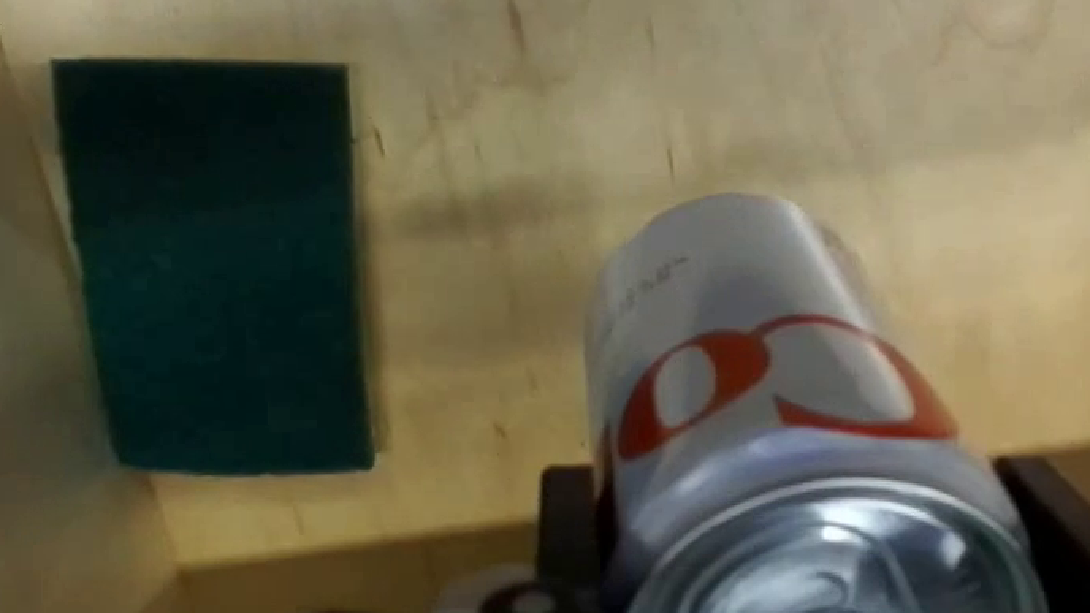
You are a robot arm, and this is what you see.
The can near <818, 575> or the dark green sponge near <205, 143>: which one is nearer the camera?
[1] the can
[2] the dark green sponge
1
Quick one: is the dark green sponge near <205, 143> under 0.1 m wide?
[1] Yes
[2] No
1
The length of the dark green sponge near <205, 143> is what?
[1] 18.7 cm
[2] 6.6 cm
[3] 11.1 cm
3
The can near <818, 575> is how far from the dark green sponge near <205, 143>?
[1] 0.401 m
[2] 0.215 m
2
